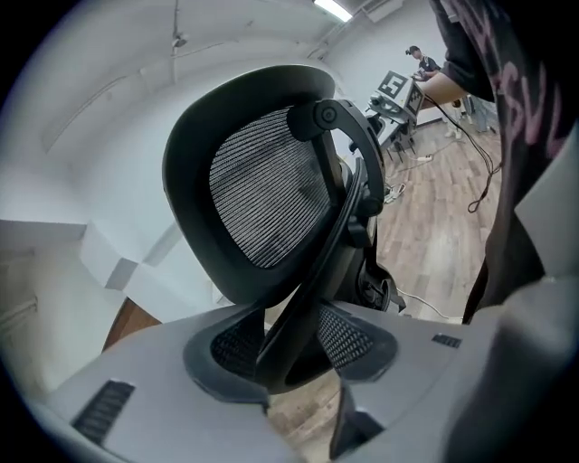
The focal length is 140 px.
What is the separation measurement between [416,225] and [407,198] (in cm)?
47.7

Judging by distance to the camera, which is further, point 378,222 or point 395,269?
point 378,222

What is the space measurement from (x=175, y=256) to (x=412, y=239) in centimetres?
240.2

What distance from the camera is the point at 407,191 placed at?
4.491 ft

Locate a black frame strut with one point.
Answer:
(308, 299)

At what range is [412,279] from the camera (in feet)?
2.587

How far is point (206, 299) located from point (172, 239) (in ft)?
2.676

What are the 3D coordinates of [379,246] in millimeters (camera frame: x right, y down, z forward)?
(875, 140, 1204)

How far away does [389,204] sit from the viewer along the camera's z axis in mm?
1459

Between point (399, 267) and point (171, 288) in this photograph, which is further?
point (171, 288)

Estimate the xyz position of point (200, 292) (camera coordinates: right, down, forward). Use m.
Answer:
(-1.070, 0.717, 1.368)

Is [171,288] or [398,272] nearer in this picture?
[398,272]

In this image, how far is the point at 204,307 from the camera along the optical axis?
129.6cm

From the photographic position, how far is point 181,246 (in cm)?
127.4

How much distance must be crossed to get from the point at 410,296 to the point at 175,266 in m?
2.190

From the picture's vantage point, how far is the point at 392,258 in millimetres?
1028

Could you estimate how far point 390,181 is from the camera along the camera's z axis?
1729mm

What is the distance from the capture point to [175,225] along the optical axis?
122.2 cm
